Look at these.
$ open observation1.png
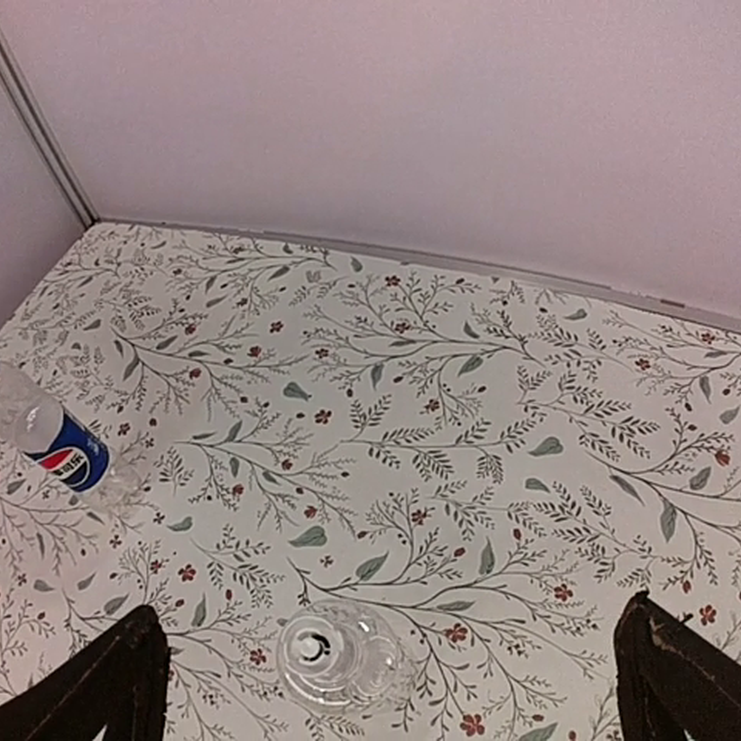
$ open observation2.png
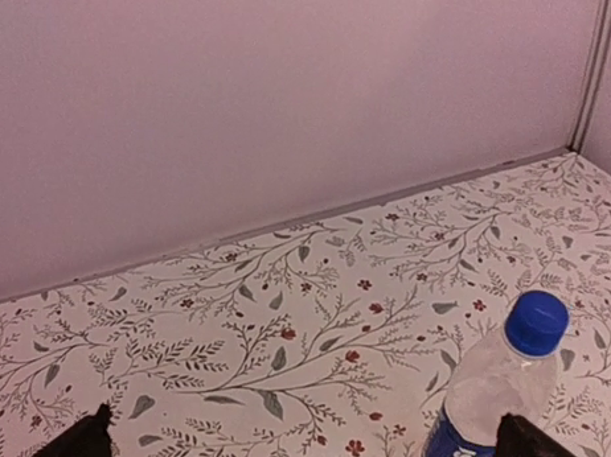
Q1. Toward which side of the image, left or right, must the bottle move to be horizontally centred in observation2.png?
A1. left

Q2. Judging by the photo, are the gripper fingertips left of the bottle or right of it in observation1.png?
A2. right

